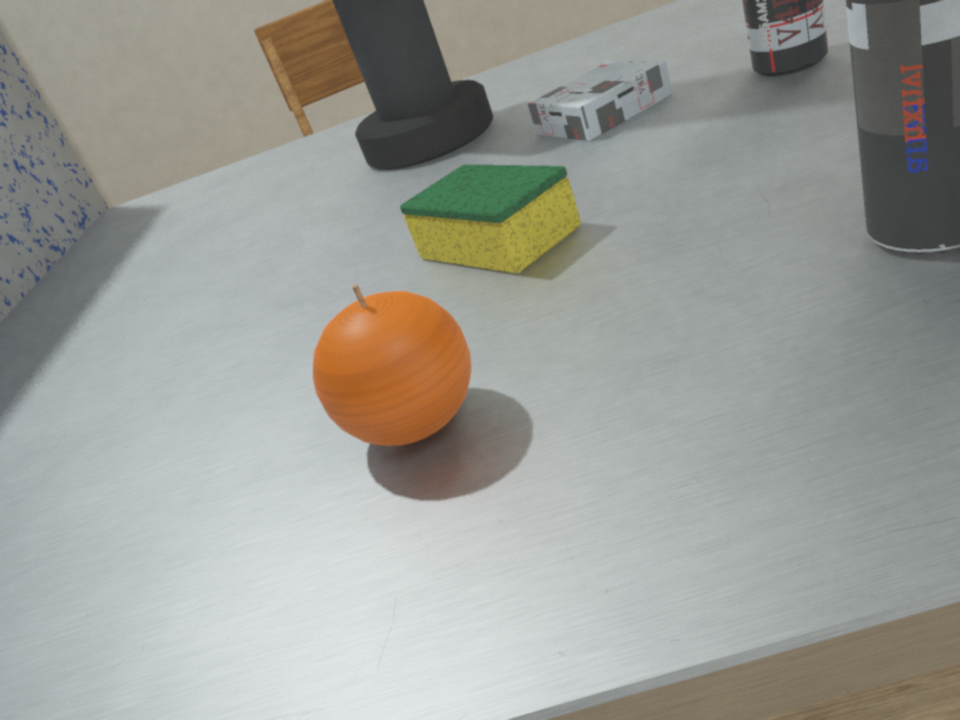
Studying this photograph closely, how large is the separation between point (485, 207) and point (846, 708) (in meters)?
0.91

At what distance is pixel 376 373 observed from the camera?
1.036 feet

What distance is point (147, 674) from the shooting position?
28.8cm

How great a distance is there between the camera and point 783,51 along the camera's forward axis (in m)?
0.58

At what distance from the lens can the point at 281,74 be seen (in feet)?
6.93

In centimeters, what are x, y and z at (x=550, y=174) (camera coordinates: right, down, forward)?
(4.0, -10.6, 46.2)

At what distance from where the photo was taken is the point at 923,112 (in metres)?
0.31

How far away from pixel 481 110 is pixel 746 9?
23.1 centimetres

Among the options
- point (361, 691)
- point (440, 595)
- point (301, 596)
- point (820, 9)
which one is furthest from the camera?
point (820, 9)

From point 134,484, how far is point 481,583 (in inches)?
8.52

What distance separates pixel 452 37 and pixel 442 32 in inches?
2.07

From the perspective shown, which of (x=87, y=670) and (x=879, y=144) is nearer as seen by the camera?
(x=87, y=670)

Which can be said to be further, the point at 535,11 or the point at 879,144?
the point at 535,11

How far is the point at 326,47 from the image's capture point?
6.974ft

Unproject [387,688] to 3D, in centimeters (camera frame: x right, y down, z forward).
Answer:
(-2.8, 10.1, 24.8)

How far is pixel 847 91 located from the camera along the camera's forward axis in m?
0.52

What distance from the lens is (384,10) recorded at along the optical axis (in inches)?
25.92

